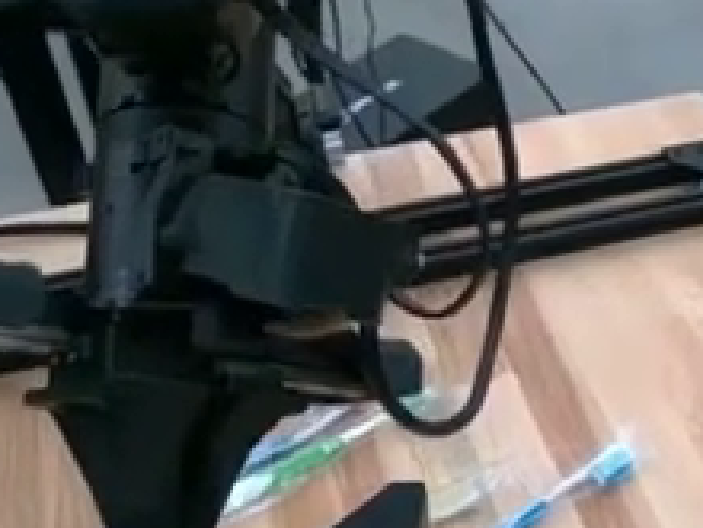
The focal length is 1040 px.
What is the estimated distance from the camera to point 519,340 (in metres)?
0.704

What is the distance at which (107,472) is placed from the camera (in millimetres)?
329

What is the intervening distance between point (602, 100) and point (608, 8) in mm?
501

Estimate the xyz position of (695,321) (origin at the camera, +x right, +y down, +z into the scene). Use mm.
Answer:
(240, 40, 700)

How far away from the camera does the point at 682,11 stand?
9.516ft

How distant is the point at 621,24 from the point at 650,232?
7.421 ft

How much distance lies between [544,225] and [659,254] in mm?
89

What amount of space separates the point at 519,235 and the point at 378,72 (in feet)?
4.932

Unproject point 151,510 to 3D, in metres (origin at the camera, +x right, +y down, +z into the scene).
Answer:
(-0.060, 0.075, 0.321)

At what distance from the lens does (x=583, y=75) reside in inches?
105.62

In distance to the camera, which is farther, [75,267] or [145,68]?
[75,267]

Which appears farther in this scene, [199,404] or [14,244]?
[14,244]

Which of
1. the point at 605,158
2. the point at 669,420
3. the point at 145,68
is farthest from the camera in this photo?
the point at 605,158

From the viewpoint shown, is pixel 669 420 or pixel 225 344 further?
pixel 669 420

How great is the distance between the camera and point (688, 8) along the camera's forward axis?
2.914m

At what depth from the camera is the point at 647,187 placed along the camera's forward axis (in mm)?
805

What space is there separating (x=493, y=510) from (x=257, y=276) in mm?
357

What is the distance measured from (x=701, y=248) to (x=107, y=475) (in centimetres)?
55.3

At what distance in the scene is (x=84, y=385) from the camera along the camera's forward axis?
317 mm

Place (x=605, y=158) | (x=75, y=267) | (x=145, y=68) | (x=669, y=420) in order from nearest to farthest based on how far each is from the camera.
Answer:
(x=145, y=68)
(x=669, y=420)
(x=75, y=267)
(x=605, y=158)

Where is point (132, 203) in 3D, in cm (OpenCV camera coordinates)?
(-6.5, -1.8, 32.9)

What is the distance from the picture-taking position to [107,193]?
33.7cm

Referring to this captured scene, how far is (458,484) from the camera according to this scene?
0.615m
